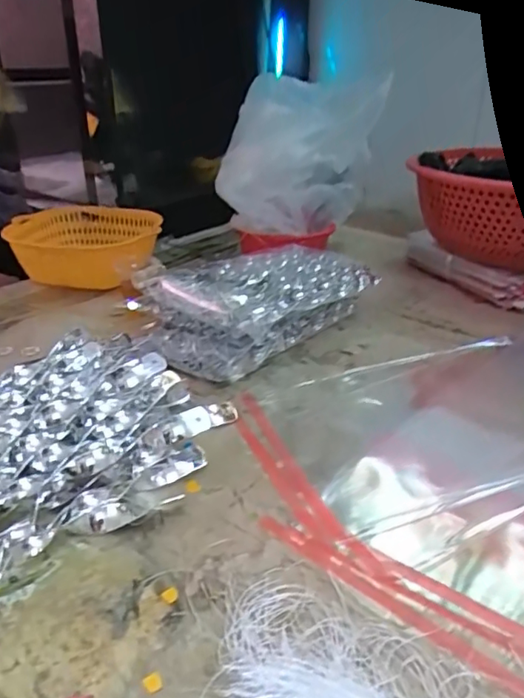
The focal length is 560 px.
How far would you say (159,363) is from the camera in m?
0.56

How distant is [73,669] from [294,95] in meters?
0.96

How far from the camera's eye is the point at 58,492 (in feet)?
1.55

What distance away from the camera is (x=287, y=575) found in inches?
16.54

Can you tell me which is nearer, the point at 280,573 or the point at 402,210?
the point at 280,573

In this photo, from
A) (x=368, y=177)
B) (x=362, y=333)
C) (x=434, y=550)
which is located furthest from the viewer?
(x=368, y=177)

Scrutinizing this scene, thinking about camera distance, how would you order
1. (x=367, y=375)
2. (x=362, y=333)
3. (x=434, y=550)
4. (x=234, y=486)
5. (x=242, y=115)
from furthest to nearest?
1. (x=242, y=115)
2. (x=362, y=333)
3. (x=367, y=375)
4. (x=234, y=486)
5. (x=434, y=550)

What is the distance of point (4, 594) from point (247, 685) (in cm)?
19.0

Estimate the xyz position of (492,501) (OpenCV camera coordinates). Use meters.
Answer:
(0.203, 0.134, 0.491)

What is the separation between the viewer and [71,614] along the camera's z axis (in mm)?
389

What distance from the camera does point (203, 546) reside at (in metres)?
0.44

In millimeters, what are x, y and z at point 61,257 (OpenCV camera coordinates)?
(-323, -147, 897)

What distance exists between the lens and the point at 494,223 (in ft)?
2.71

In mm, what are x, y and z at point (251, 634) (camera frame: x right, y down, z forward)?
(-7, 192, 374)

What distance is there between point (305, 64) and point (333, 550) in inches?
53.62

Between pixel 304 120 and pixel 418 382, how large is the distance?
0.54 m

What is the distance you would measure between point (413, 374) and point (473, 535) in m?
0.25

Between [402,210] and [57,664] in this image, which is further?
[402,210]

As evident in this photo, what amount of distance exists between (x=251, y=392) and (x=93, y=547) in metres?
0.27

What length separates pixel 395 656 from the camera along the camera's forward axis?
363 mm

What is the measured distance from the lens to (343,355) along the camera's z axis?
2.368 feet

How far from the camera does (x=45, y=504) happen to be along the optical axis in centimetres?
46.8
